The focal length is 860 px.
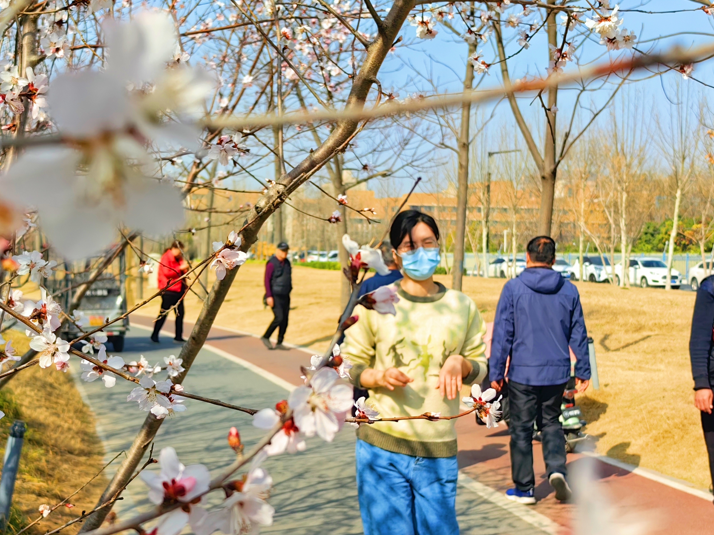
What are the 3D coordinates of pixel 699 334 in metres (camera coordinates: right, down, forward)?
(2.14, 0.42, 5.39)

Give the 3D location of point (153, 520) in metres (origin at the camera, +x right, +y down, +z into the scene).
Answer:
(-0.28, 0.34, 1.14)

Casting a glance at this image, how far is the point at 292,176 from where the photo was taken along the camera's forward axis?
2.10m

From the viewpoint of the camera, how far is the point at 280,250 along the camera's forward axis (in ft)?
48.2

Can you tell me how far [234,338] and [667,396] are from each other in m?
11.1

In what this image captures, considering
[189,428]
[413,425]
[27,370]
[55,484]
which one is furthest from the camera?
[27,370]

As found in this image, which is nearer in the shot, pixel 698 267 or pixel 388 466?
pixel 388 466

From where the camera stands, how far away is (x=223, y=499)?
56.2 inches

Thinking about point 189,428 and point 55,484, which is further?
point 189,428

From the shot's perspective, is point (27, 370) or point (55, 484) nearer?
point (55, 484)

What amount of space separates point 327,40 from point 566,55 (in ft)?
18.5

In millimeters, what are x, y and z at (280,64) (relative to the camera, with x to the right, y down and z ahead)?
(-470, -1237, 5379)

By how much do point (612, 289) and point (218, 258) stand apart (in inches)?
1002

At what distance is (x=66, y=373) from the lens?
1328cm

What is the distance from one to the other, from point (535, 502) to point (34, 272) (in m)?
4.15

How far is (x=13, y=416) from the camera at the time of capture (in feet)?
28.6

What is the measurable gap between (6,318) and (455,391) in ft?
14.8

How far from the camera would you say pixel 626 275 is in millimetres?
35245

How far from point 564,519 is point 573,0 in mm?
3285

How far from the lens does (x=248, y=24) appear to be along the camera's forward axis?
10.1ft

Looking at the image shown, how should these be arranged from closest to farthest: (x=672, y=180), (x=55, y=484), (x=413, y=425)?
1. (x=413, y=425)
2. (x=55, y=484)
3. (x=672, y=180)

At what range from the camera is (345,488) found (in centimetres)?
660

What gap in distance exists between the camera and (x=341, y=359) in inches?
89.4
